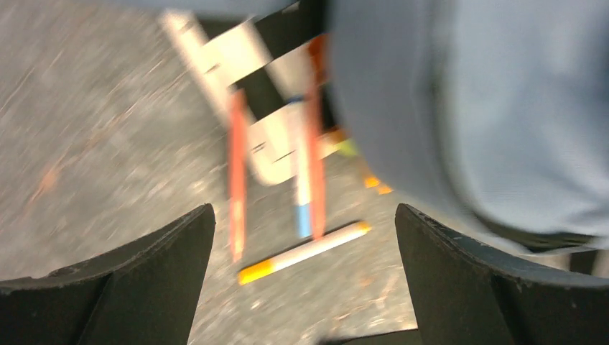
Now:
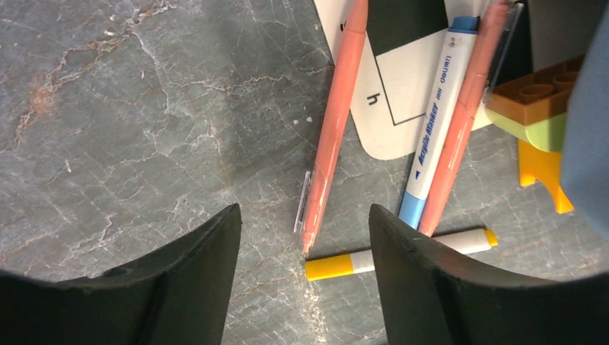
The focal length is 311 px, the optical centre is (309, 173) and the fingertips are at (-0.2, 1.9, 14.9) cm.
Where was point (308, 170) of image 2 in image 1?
[227, 199]
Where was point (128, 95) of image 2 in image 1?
[105, 168]
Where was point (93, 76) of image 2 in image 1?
[84, 160]
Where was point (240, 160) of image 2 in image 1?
[181, 201]
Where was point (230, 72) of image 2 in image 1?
[169, 145]
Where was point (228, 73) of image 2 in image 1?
[168, 146]
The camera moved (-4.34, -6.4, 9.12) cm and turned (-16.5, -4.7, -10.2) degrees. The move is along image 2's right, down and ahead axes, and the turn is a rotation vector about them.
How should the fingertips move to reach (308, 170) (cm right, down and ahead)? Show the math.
Same point in image 1: (227, 199)
Lens distortion: small
Corrected for the turn = (227, 199) rotated by (16.5, 4.7, 10.2) degrees = (257, 96)
Parallax in y = 96 - 170 = -74 px
Pixels from centre = 96 - 173 = -77 px
Depth = (focal length * move down - pixels from centre * move ahead) / parallax = (311 * (-6.4) - (-77) * 9.12) / (-74) = (-1990.4 - (-702.24)) / (-74) = -1288.16 / (-74) = 17.4 cm
Right of the camera = (x - centre x) * depth / focal length = (308 - 309) * 17.4 / 311 = -0.1 cm
Down from the camera = (y - centre y) * depth / focal length = (170 - 173) * 17.4 / 311 = -0.2 cm
From the fingertips = (right, down, depth) - fingertips = (-0.1, -0.2, 17.4) - (-0.2, 1.9, 14.9) = (0.1, -2.1, 2.5) cm
Between the fingers? no
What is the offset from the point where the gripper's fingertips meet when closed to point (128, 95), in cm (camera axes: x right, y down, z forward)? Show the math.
Same point in image 1: (105, 168)
Lens distortion: small
Corrected for the turn = (105, 168) rotated by (16.5, 4.7, 10.2) degrees = (140, 43)
Parallax in y = 43 - 95 = -52 px
Pixels from centre = 43 - 173 = -130 px
Depth = (focal length * move down - pixels from centre * move ahead) / parallax = (311 * (-6.4) - (-130) * 9.12) / (-52) = (-1990.4 - (-1185.6)) / (-52) = -804.8 / (-52) = 15.5 cm
Right of the camera = (x - centre x) * depth / focal length = (128 - 309) * 15.5 / 311 = -9.0 cm
Down from the camera = (y - centre y) * depth / focal length = (95 - 173) * 15.5 / 311 = -3.9 cm
From the fingertips = (right, down, depth) - fingertips = (-9.0, -3.9, 15.5) - (-0.2, 1.9, 14.9) = (-8.8, -5.8, 0.6) cm
Between the fingers? no
